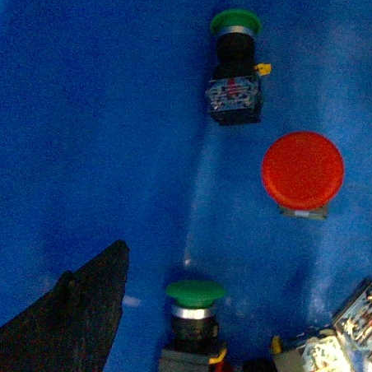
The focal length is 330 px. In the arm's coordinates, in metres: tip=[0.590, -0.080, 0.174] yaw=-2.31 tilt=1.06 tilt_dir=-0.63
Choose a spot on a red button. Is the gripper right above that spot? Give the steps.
Red button: at (303, 170)
Going straight down, the gripper lands at: (274, 308)
Gap right in the image ~ 0.019 m
Gap up in the image ~ 0.049 m
Image right, in the arm's axes = (cos(yaw), sin(yaw)) = (cos(-2.31), sin(-2.31)) = (-0.674, -0.739)
Image up, in the arm's axes = (-sin(yaw), cos(yaw)) = (0.739, -0.674)
Move = gap right * image right + gap up * image up = 0.019 * (-0.674, -0.739) + 0.049 * (0.739, -0.674) = (0.023, -0.047) m
Target = tip + move = (0.590, -0.080) + (0.023, -0.047) = (0.613, -0.127) m
Distance to move = sqrt(0.023**2 + (-0.047)**2) = 0.052 m
Lined up (within 0.02 m)? 0.052 >= 0.02, so no
